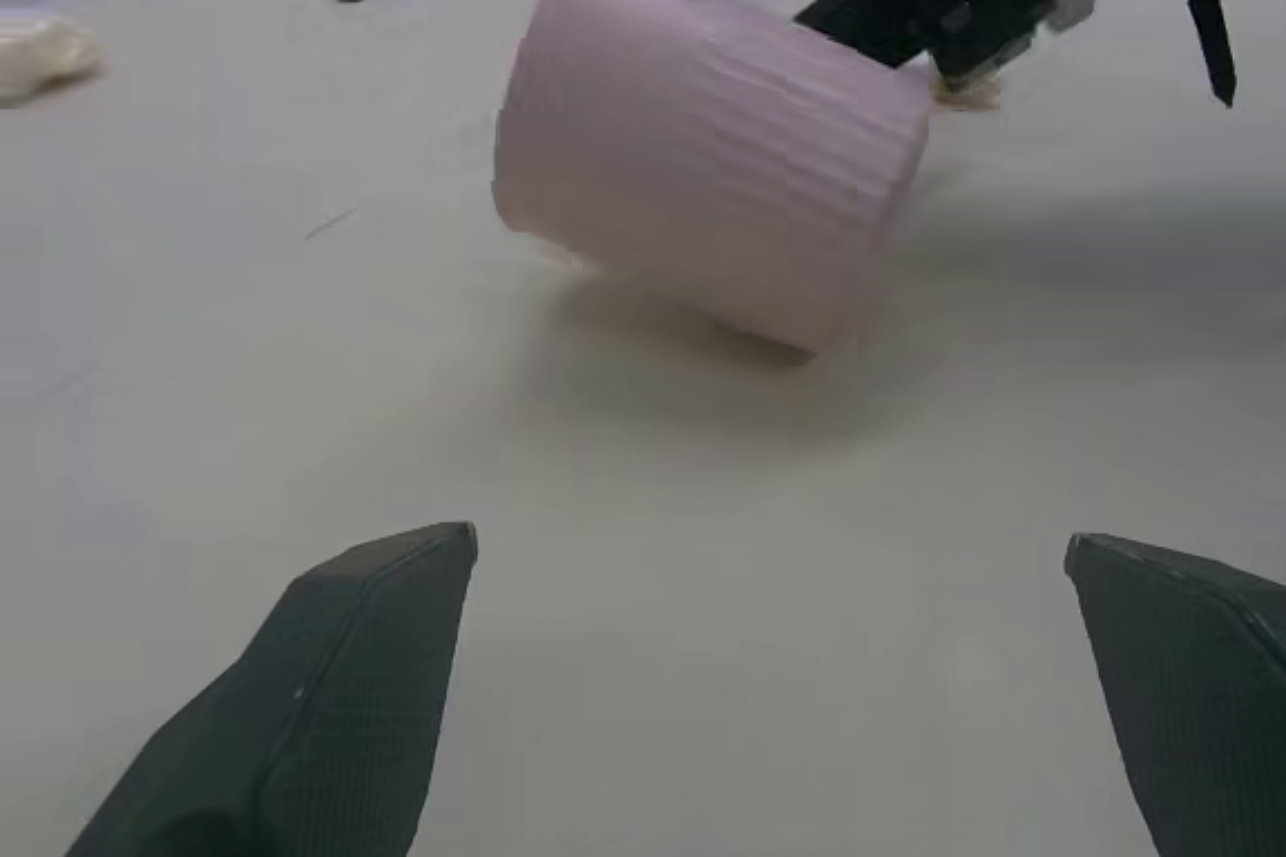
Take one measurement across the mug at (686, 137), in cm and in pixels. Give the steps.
Actual size ≈ 9.8 cm
Edge pixels: (515, 65), (891, 224)
Size in the image = √((891 − 515)² + (224 − 65)²) = 408 px
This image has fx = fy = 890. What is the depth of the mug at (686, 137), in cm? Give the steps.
Depth = focal length × actual size / size in the image = 890 × 9.8 / 408 = 21.4 cm
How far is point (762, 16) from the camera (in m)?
0.216
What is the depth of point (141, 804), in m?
0.056
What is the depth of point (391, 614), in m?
0.077
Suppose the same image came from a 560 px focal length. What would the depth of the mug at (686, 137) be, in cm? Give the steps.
Depth = focal length × actual size / size in the image = 560 × 9.8 / 408 = 13.5 cm
